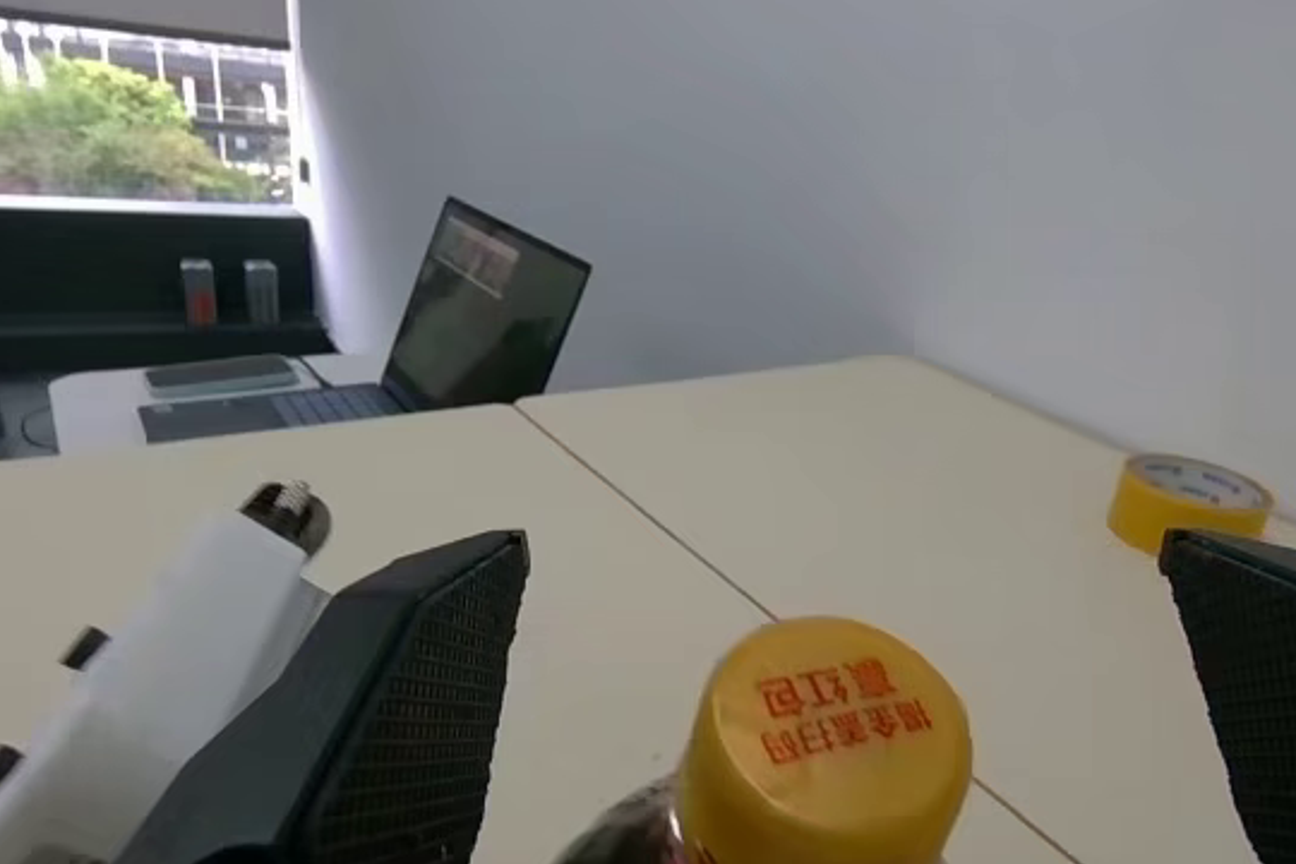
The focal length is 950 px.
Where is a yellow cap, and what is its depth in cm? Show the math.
Position in the image: (822, 783)
Edge pixels: (693, 730), (947, 832)
Apparent size = √((947 - 693)² + (832 - 730)²) = 274 px
Physical size ≈ 2.5 cm
Distance from the camera = focal length × physical size / apparent size = 950 × 2.5 / 274 = 8.7 cm
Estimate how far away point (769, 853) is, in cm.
8.4
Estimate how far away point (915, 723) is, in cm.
9.1
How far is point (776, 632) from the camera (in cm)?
9.8
